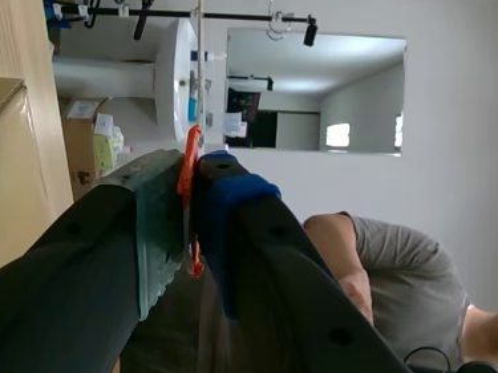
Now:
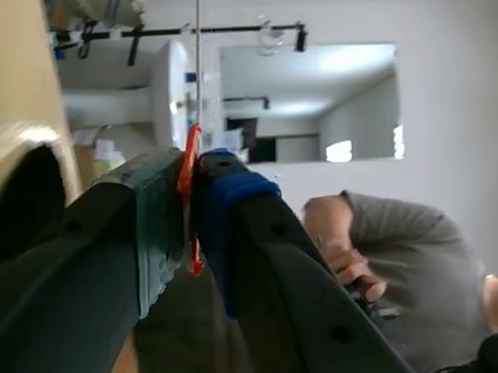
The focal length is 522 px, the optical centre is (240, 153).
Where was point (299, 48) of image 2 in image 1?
[308, 43]
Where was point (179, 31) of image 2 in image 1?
[189, 14]
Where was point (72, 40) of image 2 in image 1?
[79, 13]
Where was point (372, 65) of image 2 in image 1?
[381, 53]
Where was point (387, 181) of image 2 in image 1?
[382, 177]
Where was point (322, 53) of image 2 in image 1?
[330, 41]
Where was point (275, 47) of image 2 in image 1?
[284, 32]
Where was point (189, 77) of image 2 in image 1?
[194, 56]
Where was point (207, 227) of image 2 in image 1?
on the gripper
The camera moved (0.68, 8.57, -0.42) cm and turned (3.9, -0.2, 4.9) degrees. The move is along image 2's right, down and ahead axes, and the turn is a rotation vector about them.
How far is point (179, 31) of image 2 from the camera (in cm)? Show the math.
Match in image 1: (189, 14)
Lens distortion: small
With the camera's turn undone = (189, 14) rotated by (-3.9, 0.2, -4.9) degrees = (182, 56)
Disparity in y = 56 - 31 = 25 px
Pixels from centre = 56 - 153 = -97 px
Depth = (focal length * move down - pixels from centre * move ahead) / disparity = (522 * 8.57 - (-97) * (-0.42)) / 25 = (4473.54 - 40.74) / 25 = 4432.8 / 25 = 177.3 cm
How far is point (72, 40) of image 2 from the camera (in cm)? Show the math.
Match in image 1: (79, 13)
Lens distortion: small
With the camera's turn undone = (79, 13) rotated by (-3.9, 0.2, -4.9) degrees = (74, 64)
Disparity in y = 64 - 40 = 24 px
Pixels from centre = 64 - 153 = -89 px
Depth = (focal length * move down - pixels from centre * move ahead) / disparity = (522 * 8.57 - (-89) * (-0.42)) / 24 = (4473.54 - 37.38) / 24 = 4436.16 / 24 = 184.8 cm
